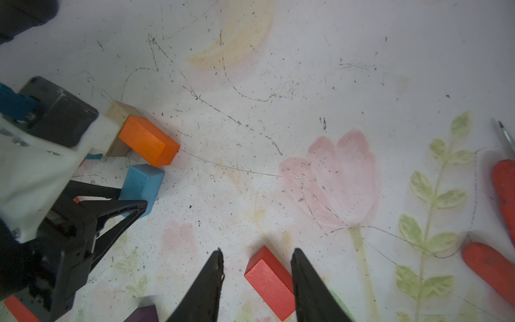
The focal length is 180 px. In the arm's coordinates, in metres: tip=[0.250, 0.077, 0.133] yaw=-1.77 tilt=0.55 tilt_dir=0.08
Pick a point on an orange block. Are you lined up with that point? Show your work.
Orange block: pixel (140, 134)
Spot straight below the gripper: (273, 210)
Error right in the picture ≈ -0.153 m
Error up in the picture ≈ 0.082 m
Picture right, in the arm's axes = (cos(yaw), sin(yaw)) = (cos(-1.77), sin(-1.77)) = (-0.198, -0.980)
Picture up, in the arm's axes = (-sin(yaw), cos(yaw)) = (0.980, -0.198)
Move = error right × picture right + error up × picture up = -0.153 × (-0.198, -0.980) + 0.082 × (0.980, -0.198) = (0.111, 0.134) m
Goal = tip + move = (0.250, 0.077) + (0.111, 0.134) = (0.361, 0.211) m
Distance to move = √(0.111² + 0.134²) = 0.174 m
Lined up (within 0.02 m)? 0.174 ≥ 0.02, so no
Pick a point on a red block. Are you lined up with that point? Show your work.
Red block: pixel (267, 275)
Spot straight below the gripper: (273, 210)
Error right in the picture ≈ -0.004 m
Error up in the picture ≈ -0.058 m
Picture right, in the arm's axes = (cos(yaw), sin(yaw)) = (cos(-1.77), sin(-1.77)) = (-0.198, -0.980)
Picture up, in the arm's axes = (-sin(yaw), cos(yaw)) = (0.980, -0.198)
Move = error right × picture right + error up × picture up = -0.004 × (-0.198, -0.980) + (-0.058) × (0.980, -0.198) = (-0.056, 0.015) m
Goal = tip + move = (0.250, 0.077) + (-0.056, 0.015) = (0.194, 0.092) m
Distance to move = √((-0.056)² + 0.015²) = 0.058 m
Lined up (within 0.02 m)? 0.058 ≥ 0.02, so no
